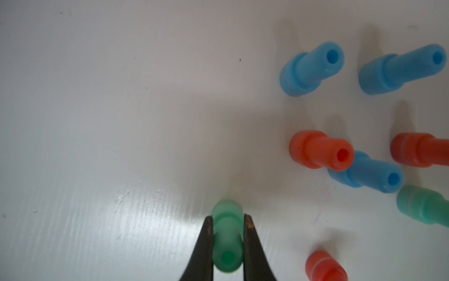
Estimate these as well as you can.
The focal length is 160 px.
What is the remaining forward travel for the fingers to reach the blue cap near <315, 65>?
1. 0.8 inches
2. 1.6 inches
Answer: 2
How far in the gripper's pointing direction does the small green plastic stamp near <226, 212> lie beyond the fingertips?
Answer: 0.6 inches
What lateral and vertical jog brings the TCP onto the line toward the blue cap near <315, 65>?
1. 2.0 inches right / 3.2 inches down
2. 2.0 inches left / 3.2 inches up
3. 2.0 inches right / 3.2 inches up
4. 2.0 inches left / 3.2 inches down
Answer: 3
